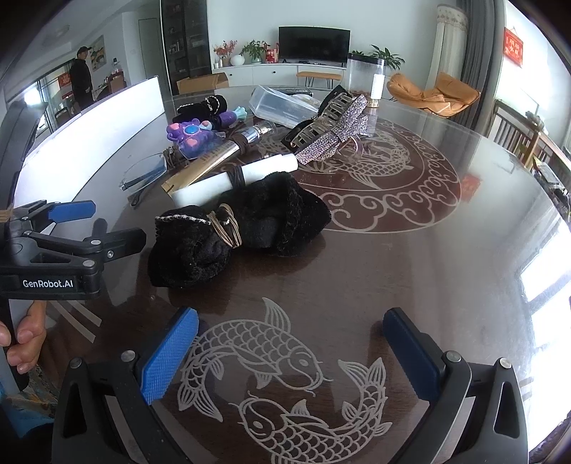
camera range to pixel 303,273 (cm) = 13.4
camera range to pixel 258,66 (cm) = 212.7
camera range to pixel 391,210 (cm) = 17.1
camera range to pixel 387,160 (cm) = 22.5
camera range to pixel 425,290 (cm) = 12.4
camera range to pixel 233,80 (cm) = 233.7
